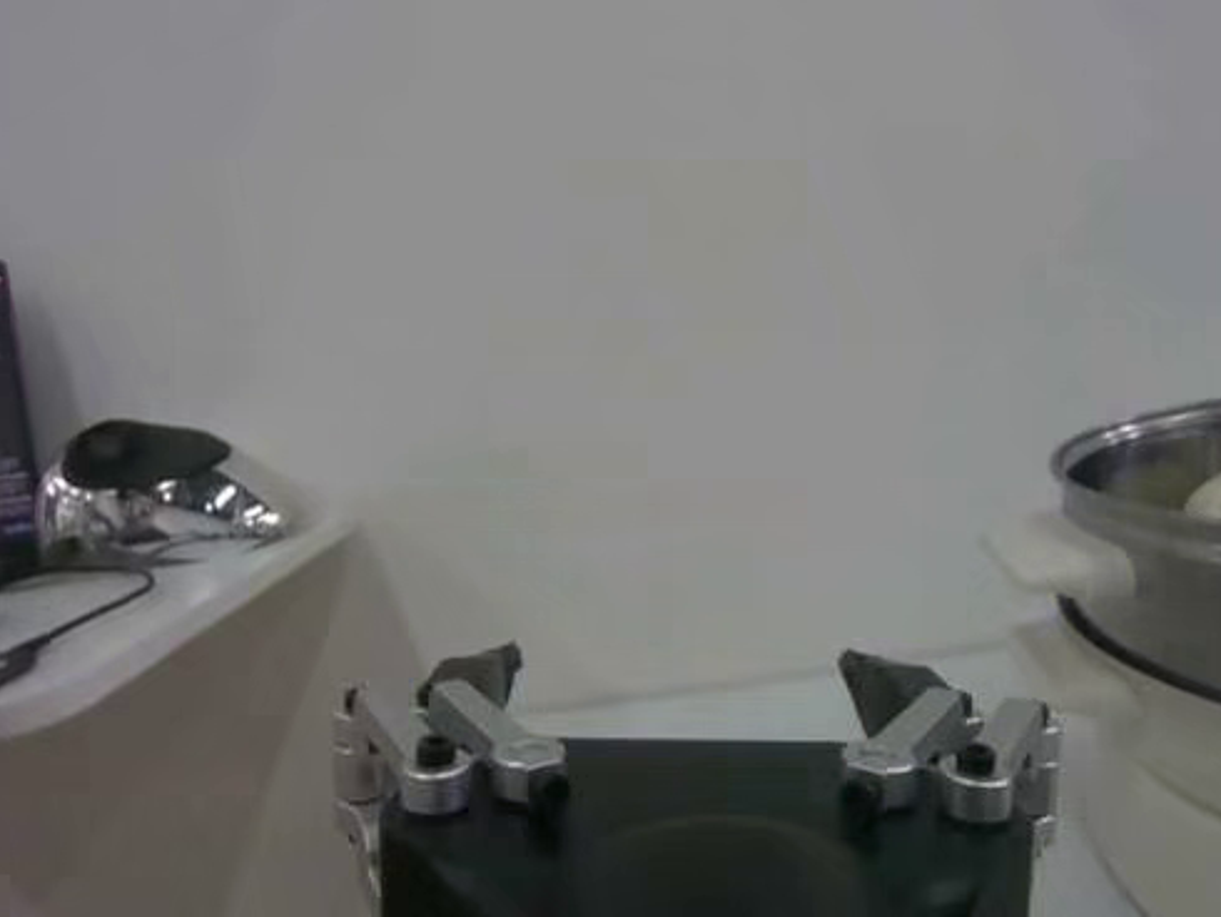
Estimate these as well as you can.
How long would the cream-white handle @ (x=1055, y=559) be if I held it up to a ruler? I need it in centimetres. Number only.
6.7
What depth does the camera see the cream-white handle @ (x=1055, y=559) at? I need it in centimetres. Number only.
36.6
